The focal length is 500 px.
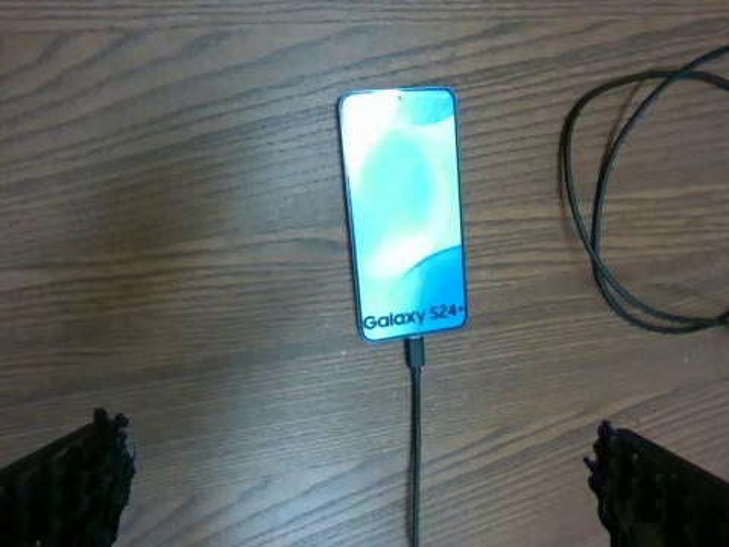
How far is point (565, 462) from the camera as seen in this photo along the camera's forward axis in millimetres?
390

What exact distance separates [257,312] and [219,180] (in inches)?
3.32

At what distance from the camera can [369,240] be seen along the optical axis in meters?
0.31

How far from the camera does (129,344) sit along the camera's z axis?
0.977ft

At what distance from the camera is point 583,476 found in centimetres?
39.6

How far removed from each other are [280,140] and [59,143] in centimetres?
12.1

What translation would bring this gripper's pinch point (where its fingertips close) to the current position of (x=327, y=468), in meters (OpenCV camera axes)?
(-0.025, 0.102, 0.247)

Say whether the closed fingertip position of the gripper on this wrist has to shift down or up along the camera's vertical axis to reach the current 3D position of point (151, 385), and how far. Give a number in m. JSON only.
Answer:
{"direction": "down", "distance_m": 0.035}

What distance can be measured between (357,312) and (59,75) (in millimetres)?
217

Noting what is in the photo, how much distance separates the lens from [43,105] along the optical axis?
0.878 feet

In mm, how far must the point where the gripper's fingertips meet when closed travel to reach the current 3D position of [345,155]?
232

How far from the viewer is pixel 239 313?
310mm

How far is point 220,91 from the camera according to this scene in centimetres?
28.7

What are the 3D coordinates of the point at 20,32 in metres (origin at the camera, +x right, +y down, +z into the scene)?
(-0.183, -0.128, 0.260)

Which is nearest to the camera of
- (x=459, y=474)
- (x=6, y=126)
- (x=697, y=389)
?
(x=6, y=126)

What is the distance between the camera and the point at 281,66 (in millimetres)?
293

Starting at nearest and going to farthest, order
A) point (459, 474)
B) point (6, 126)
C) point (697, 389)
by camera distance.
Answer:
point (6, 126) → point (459, 474) → point (697, 389)

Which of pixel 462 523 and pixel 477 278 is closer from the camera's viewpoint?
pixel 477 278

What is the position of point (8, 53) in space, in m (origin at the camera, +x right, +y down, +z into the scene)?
(-0.189, -0.117, 0.260)

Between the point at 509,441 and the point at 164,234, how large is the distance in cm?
28.5

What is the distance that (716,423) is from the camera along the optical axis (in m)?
0.42

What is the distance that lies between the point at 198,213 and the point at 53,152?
3.26 inches

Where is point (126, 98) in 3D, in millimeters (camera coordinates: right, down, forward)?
(-134, -99, 276)

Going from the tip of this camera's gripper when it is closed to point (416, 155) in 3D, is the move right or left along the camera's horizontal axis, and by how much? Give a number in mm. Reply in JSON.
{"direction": "right", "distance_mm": 34}

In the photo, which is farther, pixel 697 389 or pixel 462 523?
pixel 697 389

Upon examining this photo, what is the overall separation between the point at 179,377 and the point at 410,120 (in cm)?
21.5

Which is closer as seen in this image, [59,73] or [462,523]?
[59,73]
